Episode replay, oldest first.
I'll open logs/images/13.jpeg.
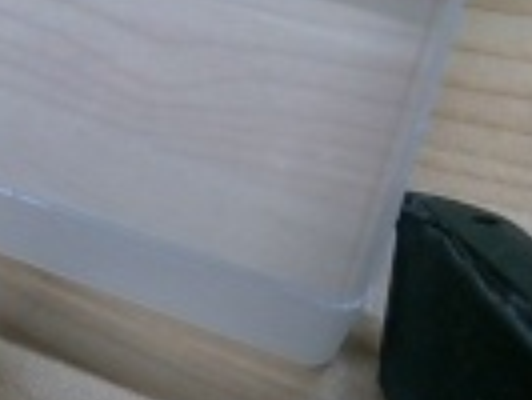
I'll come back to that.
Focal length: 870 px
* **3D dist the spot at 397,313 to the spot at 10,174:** 2.3 in.
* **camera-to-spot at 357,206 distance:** 4.9 in.
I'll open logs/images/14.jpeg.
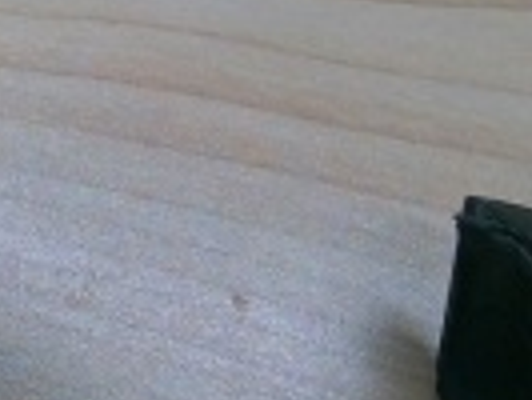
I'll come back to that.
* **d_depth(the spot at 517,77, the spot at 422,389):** 1.1 in.
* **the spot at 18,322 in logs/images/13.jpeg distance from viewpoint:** 4.3 in.
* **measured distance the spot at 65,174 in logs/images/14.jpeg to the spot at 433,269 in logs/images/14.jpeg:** 2.0 in.
